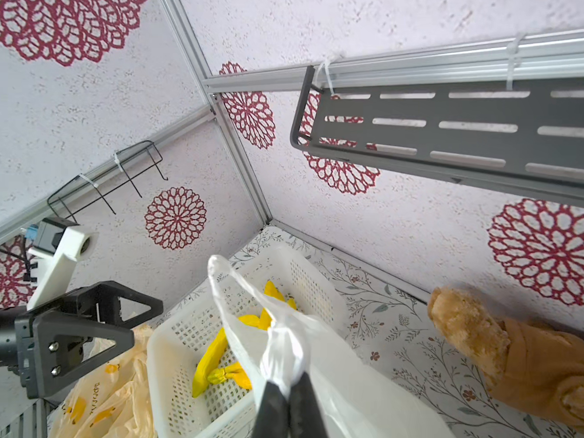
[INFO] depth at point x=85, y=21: 0.60 metres.
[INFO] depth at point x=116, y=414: 0.54 metres.
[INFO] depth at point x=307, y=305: 0.65 metres.
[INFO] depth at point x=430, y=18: 0.34 metres.
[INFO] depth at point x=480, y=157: 0.30 metres.
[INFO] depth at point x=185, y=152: 0.80 metres.
